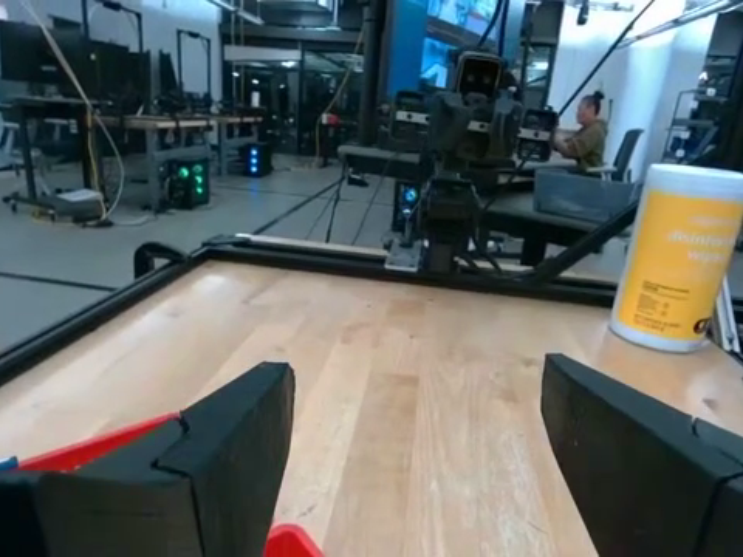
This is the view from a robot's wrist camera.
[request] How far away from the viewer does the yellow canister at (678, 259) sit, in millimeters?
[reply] Approximately 562 millimeters
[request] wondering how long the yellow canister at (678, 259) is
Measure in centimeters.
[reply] Approximately 21.0 centimeters
